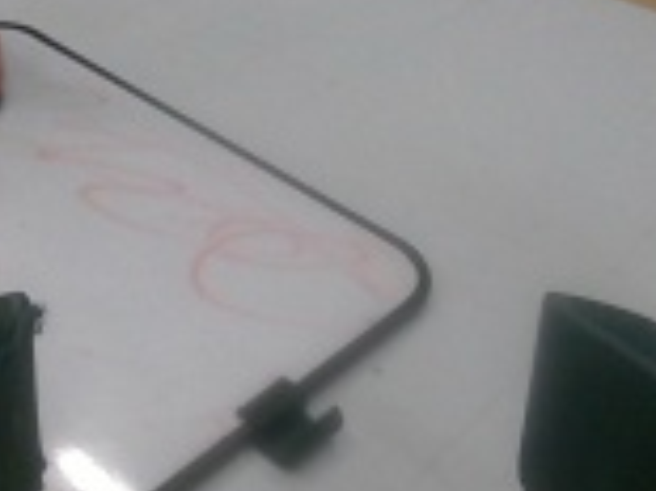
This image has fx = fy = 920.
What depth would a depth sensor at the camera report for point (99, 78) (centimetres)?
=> 31.8 cm.
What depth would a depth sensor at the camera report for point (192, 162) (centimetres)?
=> 28.4 cm.
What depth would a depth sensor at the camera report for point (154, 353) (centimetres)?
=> 22.0 cm.
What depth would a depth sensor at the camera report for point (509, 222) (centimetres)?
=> 28.8 cm.
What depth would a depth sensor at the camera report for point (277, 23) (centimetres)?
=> 37.3 cm.
